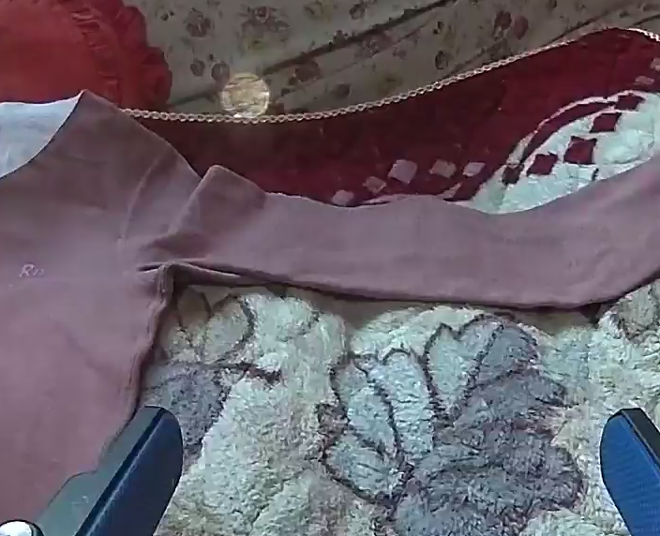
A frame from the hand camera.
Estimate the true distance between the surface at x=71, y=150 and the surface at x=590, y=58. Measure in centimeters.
45.4cm
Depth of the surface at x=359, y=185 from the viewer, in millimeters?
471mm
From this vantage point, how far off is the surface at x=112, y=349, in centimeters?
30.1cm
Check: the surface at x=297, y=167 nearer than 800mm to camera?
yes
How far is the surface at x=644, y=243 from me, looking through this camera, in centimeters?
32.2cm
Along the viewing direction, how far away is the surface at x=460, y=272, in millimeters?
358mm
